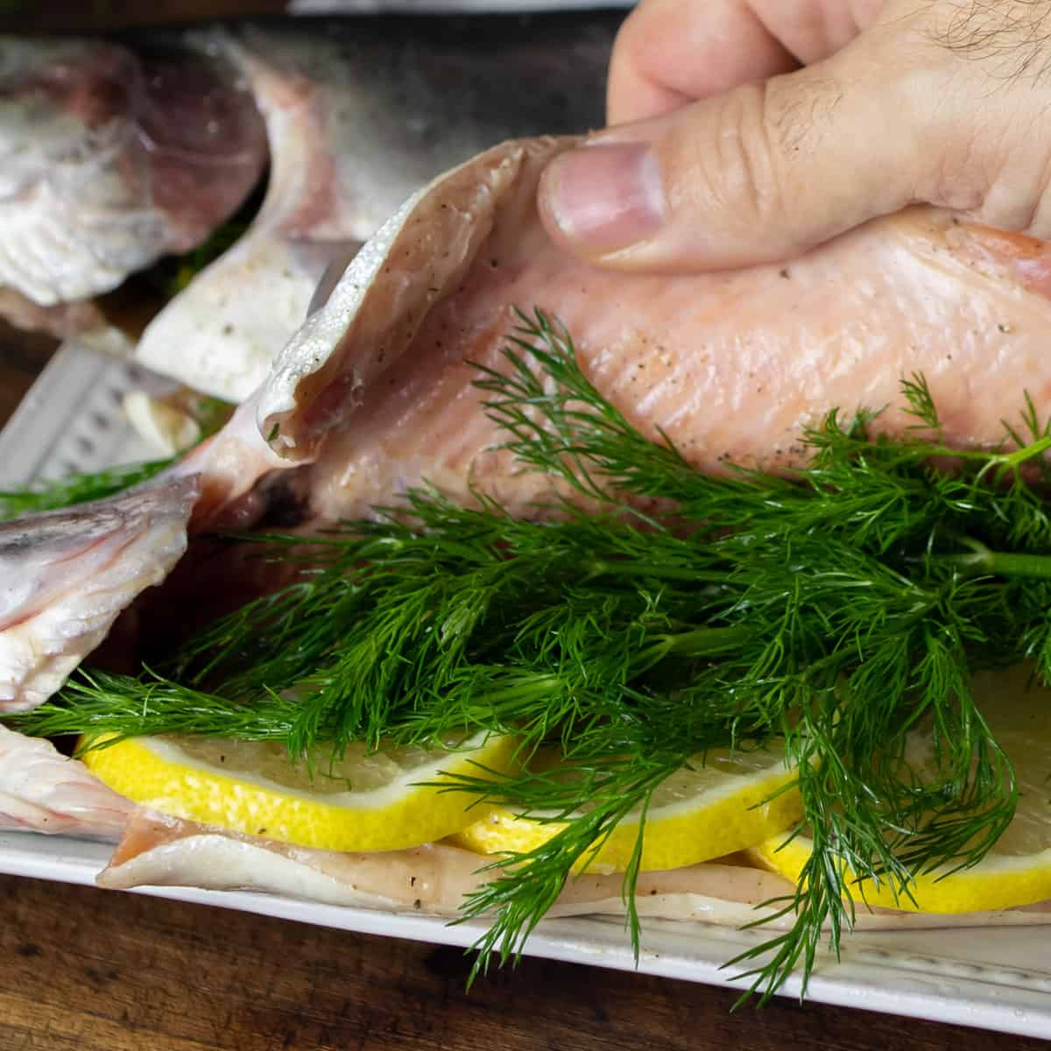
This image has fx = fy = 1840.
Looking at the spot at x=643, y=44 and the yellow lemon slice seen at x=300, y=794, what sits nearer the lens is the yellow lemon slice seen at x=300, y=794.
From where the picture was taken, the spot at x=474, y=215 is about 28.2 centimetres away.
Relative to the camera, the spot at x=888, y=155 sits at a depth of 26.9 centimetres.
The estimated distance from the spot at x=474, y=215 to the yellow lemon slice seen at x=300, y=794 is 9.3 centimetres.
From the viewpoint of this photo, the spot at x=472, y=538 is 28.3 centimetres away.
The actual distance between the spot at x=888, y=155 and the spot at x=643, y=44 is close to 8.9 centimetres.
